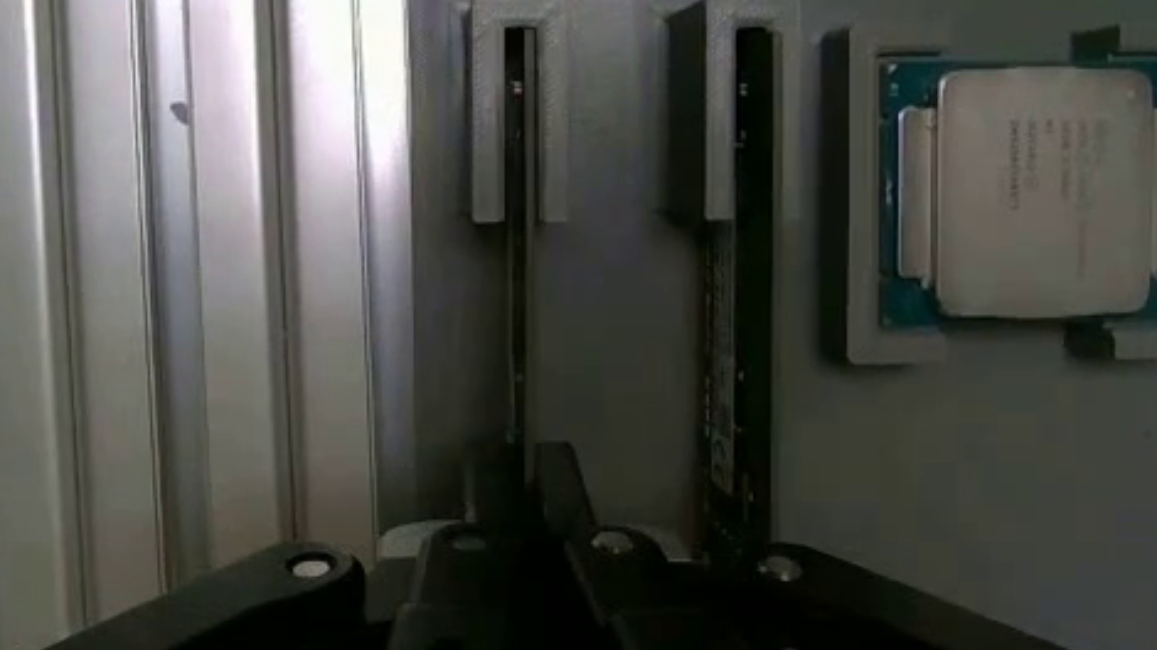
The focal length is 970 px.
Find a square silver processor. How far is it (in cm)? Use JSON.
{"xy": [1044, 176], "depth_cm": 16.1}
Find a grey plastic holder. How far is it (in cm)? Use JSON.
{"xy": [498, 16], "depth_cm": 14.8}
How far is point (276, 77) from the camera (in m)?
0.18
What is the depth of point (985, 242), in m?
0.16
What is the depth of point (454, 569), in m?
0.10
